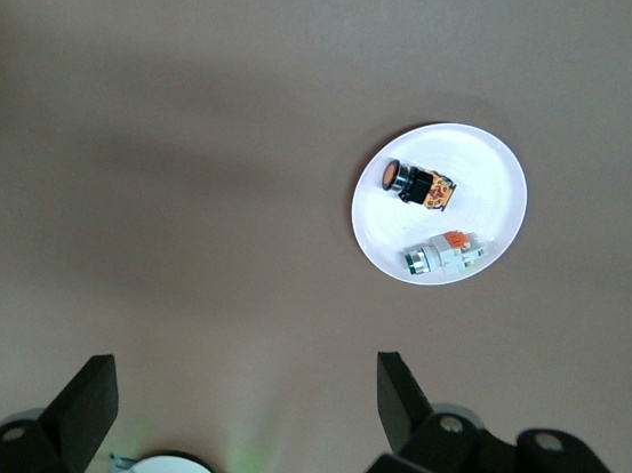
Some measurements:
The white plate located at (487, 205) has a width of 18.5 centimetres.
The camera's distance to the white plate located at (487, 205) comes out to 48.0 centimetres.
